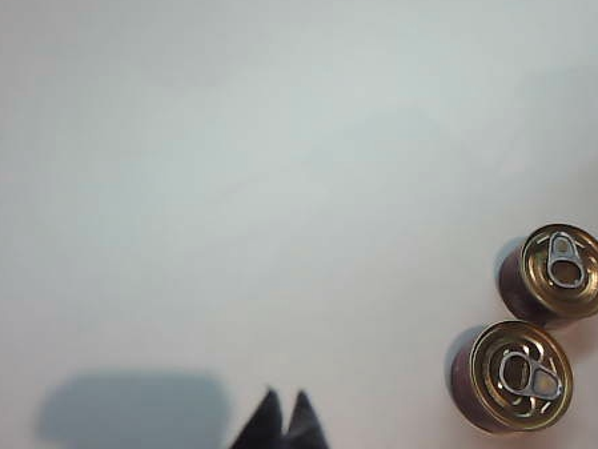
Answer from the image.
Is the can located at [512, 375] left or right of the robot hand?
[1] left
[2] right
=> 2
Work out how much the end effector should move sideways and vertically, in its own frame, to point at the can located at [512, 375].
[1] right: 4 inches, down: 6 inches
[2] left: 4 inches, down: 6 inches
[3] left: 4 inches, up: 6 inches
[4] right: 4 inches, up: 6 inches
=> 1
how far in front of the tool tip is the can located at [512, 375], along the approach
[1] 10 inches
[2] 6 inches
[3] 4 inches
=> 2
